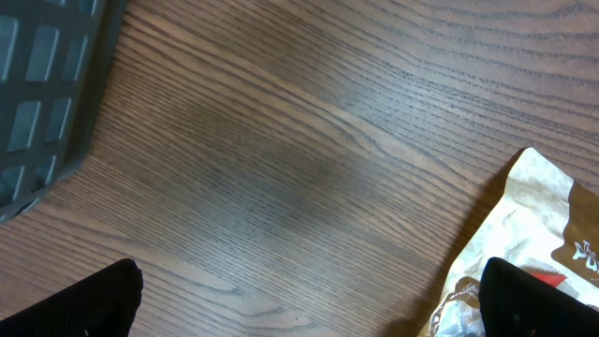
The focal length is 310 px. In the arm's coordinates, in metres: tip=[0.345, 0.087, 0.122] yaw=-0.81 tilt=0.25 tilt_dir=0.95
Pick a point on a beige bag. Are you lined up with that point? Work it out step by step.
Beige bag: pixel (537, 232)
Spot straight below the gripper: (308, 180)
Gap right in the picture: about 0.146 m
Gap up in the picture: about -0.024 m
Picture right, in the arm's axes = (cos(yaw), sin(yaw)) = (cos(-0.81), sin(-0.81)) = (0.689, -0.724)
Picture up, in the arm's axes = (-sin(yaw), cos(yaw)) = (0.724, 0.689)
Move = gap right * picture right + gap up * picture up = 0.146 * (0.689, -0.724) + (-0.024) * (0.724, 0.689) = (0.083, -0.122) m
Target = tip + move = (0.345, 0.087) + (0.083, -0.122) = (0.428, -0.035) m
Distance to move = sqrt(0.083^2 + (-0.122)^2) = 0.148 m
Lined up (within 0.02 m)? 0.148 >= 0.02, so no
